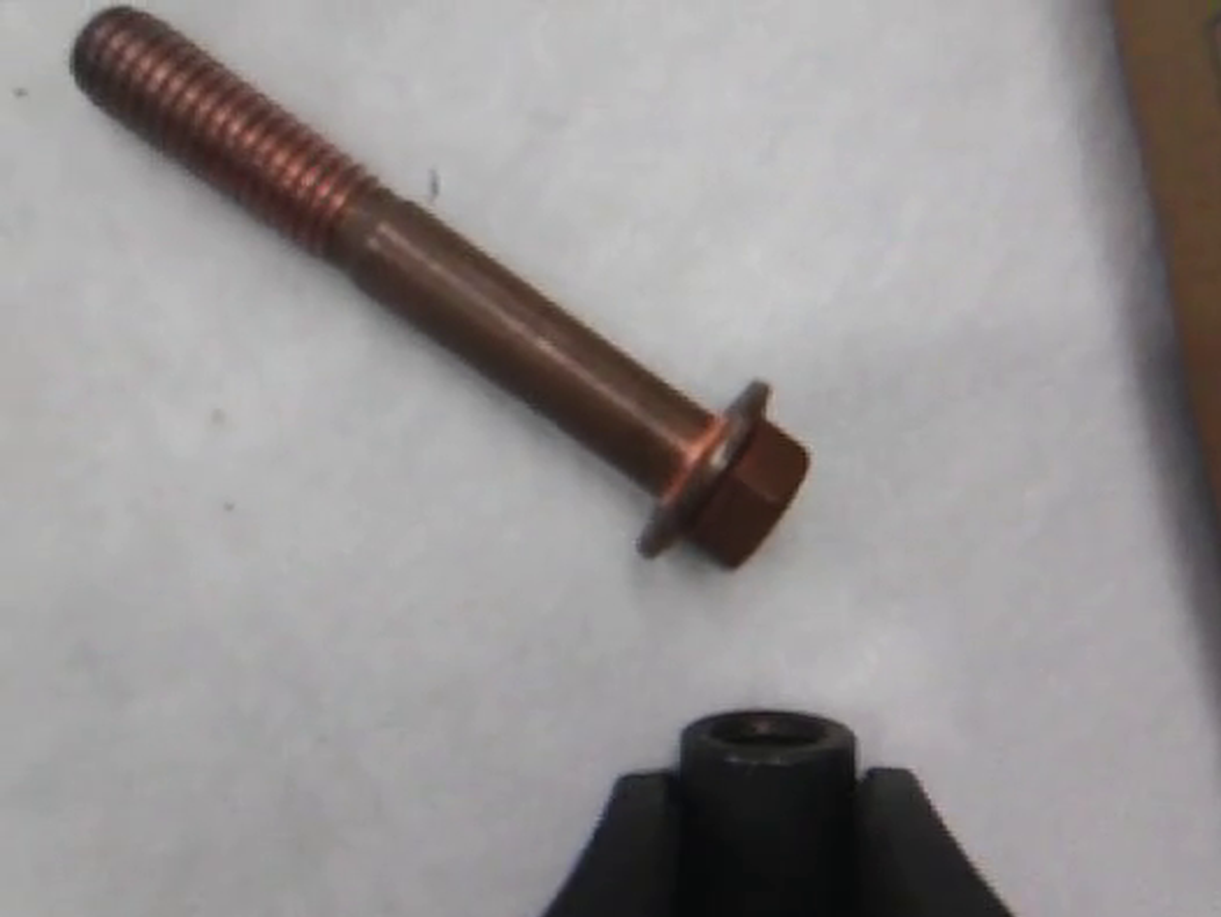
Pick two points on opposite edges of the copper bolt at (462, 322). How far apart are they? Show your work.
True size: about 7.2 cm
Endpoints: (81, 92), (780, 515)
Size in the image = sqrt((780 - 81)^2 + (515 - 92)^2) = 817 px
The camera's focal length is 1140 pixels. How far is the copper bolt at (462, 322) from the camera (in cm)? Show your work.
Distance from the camera = focal length * true size / size in the image = 1140 * 7.2 / 817 = 10.0 cm
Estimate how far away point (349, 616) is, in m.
0.113
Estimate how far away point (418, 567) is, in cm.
11.4
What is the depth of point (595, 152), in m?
0.114
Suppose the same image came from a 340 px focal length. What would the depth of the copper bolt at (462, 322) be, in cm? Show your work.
Distance from the camera = focal length * true size / size in the image = 340 * 7.2 / 817 = 3.0 cm
